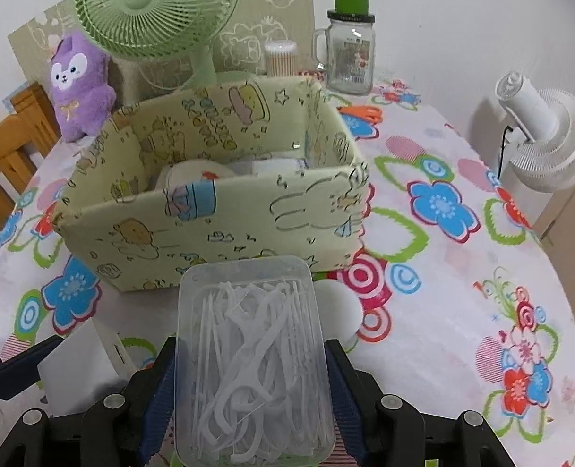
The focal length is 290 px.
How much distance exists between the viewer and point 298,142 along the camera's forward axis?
29.4 centimetres

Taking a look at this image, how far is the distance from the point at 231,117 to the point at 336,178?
0.533 ft

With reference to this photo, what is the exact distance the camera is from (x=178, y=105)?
0.245 m

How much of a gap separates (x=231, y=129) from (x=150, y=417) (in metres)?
0.262

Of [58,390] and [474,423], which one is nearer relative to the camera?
[474,423]

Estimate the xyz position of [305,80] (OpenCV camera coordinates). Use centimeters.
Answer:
(2.0, -14.5, 24.8)

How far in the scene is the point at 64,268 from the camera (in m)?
0.239

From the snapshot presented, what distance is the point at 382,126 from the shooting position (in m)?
0.372

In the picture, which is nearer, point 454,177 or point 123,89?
point 454,177

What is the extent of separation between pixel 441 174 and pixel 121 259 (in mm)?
336

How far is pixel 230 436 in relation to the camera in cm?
8.4

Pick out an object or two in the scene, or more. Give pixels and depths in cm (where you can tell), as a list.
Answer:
- clear floss-pick box (251, 359)
- yellow storage box (209, 227): 16.3 cm

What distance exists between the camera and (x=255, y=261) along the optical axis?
139 millimetres

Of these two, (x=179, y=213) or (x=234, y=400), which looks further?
(x=179, y=213)

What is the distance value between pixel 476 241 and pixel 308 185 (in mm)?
199

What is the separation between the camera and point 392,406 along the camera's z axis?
2.71 inches

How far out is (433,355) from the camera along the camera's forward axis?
17.8 centimetres

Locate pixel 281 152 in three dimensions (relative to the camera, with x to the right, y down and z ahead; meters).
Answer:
(-0.005, -0.086, 0.300)
